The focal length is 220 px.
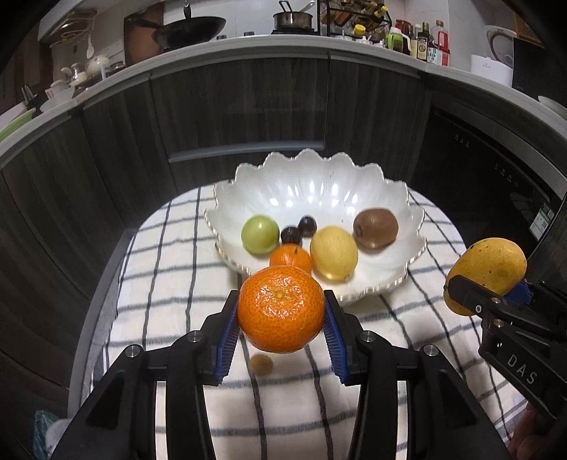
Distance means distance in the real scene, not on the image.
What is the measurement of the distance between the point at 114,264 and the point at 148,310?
0.886 m

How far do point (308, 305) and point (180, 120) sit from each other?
0.777m

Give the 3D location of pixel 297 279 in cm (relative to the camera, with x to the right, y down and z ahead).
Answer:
(0.8, 1.8, 10.2)

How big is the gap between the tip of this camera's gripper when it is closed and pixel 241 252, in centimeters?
14.2

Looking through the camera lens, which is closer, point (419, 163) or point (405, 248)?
point (405, 248)

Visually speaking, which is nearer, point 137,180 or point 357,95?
point 357,95

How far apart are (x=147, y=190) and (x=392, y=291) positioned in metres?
0.944

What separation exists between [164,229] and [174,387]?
13.39 inches

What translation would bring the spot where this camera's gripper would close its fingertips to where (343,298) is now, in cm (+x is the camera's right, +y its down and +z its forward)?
(5.2, 1.3, 4.1)

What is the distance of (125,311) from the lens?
8.78 inches

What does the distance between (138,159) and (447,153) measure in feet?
3.745

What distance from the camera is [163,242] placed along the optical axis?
315mm

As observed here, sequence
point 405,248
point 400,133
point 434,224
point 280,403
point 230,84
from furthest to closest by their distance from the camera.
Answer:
point 400,133 → point 230,84 → point 434,224 → point 405,248 → point 280,403

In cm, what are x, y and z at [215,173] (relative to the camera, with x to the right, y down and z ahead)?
(-25.2, -25.6, 78.3)

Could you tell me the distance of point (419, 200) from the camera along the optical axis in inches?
15.11

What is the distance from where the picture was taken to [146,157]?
27.13 inches

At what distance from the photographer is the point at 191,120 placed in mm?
622

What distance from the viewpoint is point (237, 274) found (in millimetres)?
272

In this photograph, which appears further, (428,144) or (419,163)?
(419,163)

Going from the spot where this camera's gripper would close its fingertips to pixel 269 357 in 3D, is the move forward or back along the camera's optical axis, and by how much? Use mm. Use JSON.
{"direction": "forward", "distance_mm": 65}

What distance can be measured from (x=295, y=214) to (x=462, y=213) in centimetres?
59.7

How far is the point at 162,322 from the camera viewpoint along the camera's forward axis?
0.219 meters

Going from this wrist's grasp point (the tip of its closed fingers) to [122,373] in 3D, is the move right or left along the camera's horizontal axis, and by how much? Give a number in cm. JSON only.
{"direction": "left", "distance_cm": 5.3}

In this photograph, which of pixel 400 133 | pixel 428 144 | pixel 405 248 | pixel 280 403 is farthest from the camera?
pixel 400 133

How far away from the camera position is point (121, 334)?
0.653 feet

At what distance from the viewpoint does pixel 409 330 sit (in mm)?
206

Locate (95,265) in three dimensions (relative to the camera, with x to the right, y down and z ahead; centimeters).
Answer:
(-80.4, 11.0, 68.7)
